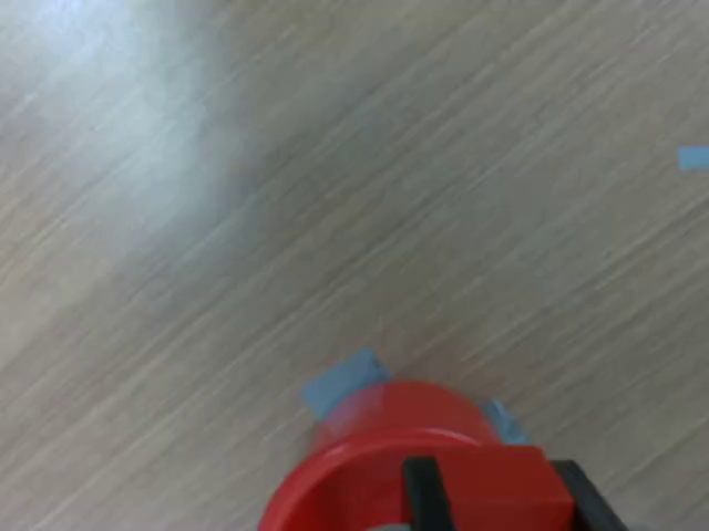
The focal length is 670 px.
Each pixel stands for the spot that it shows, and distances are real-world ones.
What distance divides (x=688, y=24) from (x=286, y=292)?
175 mm

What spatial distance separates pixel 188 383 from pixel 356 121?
0.12 metres

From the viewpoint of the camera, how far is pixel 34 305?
0.27m

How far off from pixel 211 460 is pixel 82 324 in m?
0.07

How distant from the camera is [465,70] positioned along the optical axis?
247 millimetres

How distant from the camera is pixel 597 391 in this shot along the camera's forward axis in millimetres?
262

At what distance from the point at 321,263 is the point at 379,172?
0.04 meters

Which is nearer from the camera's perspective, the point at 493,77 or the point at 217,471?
the point at 493,77

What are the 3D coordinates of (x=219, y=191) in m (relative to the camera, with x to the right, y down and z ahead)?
(-0.051, -0.029, 0.257)

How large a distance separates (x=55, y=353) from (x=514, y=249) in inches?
7.18

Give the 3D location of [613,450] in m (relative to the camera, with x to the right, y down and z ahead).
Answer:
(0.101, 0.071, 0.265)

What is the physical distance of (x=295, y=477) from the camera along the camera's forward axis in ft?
0.64

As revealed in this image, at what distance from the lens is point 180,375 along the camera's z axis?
267 millimetres

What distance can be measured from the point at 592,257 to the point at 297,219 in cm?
11.2

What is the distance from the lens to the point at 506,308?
25.9 cm

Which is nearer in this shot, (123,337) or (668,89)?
(668,89)

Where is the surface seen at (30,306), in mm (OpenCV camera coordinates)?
(-125, 15, 266)

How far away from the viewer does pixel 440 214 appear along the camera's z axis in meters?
0.26

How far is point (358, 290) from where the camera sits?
26.0cm

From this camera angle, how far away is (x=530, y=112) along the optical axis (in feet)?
0.81

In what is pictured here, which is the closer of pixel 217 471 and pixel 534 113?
pixel 534 113
